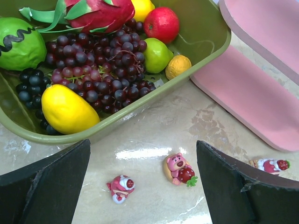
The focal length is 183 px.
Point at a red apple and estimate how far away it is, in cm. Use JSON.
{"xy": [160, 24], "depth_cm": 38.0}
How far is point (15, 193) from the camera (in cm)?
6.6
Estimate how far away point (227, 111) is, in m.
0.453
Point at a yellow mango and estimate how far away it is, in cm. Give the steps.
Location: (68, 109)
Opposite edges: (52, 127), (80, 96)
Apparent size = sqrt((80 - 52)^2 + (127 - 96)^2) = 42 px
True size ≈ 6.1 cm
Distance = focal length * true size / apparent size = 183 * 6.1 / 42 = 26.6 cm
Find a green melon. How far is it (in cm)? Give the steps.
Location: (21, 44)
Opposite edges: (23, 20), (23, 70)
Apparent size = 70 - 20 = 50 px
True size ≈ 7.5 cm
Distance = focal length * true size / apparent size = 183 * 7.5 / 50 = 27.4 cm
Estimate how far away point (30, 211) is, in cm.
7.4
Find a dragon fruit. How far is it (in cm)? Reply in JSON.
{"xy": [105, 12], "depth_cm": 31.1}
